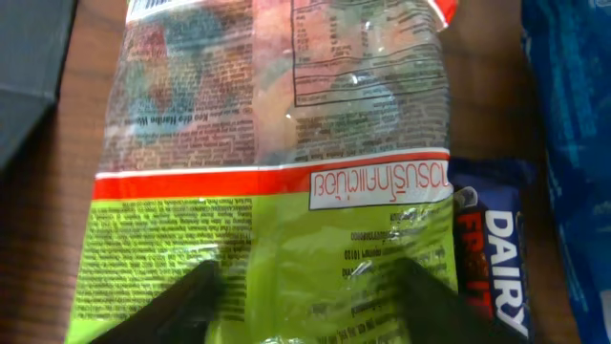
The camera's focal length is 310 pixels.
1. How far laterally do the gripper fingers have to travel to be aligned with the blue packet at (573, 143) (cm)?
right by 9.2
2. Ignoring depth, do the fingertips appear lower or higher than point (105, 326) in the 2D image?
higher
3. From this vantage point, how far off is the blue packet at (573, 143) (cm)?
10.4
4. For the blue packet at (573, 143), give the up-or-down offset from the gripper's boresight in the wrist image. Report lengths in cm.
up by 3.6
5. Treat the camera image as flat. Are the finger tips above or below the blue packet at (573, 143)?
below
